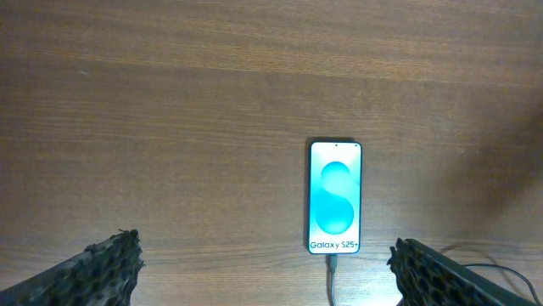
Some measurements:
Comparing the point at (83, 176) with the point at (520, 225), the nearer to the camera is the point at (83, 176).
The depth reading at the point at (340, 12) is 402 mm.
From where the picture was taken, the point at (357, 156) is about 392 mm away.
